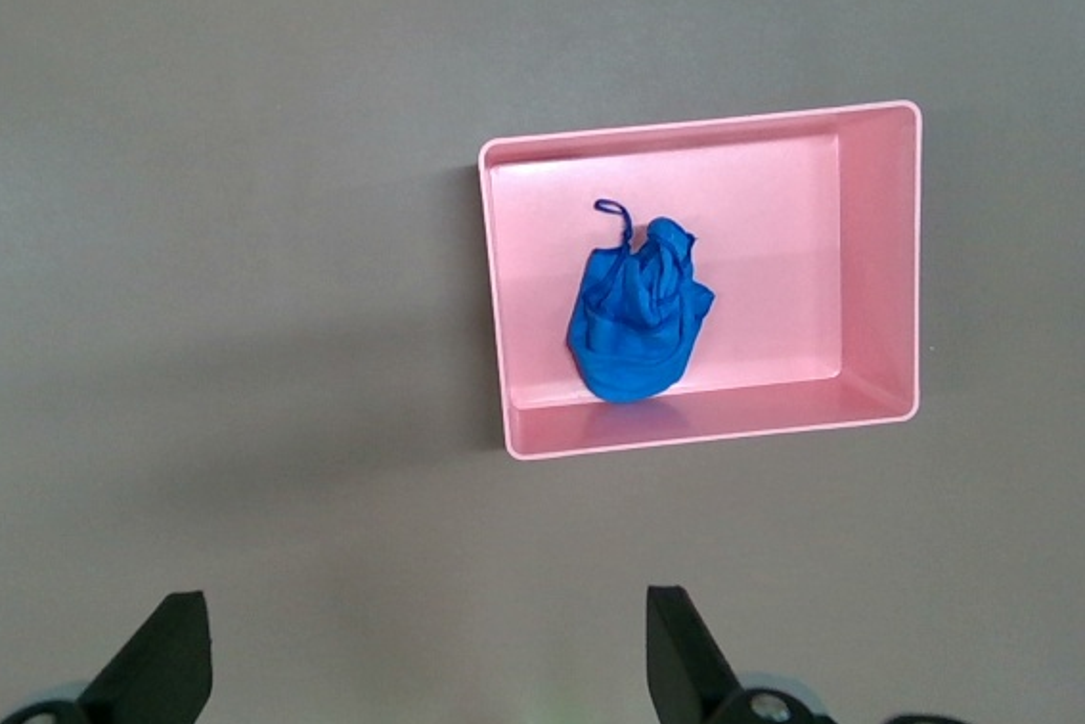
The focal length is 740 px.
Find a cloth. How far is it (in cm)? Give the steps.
Location: (640, 305)
Edges: (622, 401), (661, 218)
Span in the image = √((661 − 622)² + (401 − 218)²) = 187 px
Real span ≈ 16.4 cm
Depth = focal length × real span / span in the image = 740 × 16.4 / 187 = 64.9 cm
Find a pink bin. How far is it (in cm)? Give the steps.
Location: (798, 203)
Edges: (494, 300), (917, 261)
Span in the image = √((917 − 494)² + (300 − 261)²) = 425 px
Real span ≈ 33.3 cm
Depth = focal length × real span / span in the image = 740 × 33.3 / 425 = 58.0 cm
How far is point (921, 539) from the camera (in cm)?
68.9
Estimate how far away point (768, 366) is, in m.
0.661
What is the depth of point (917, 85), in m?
0.612
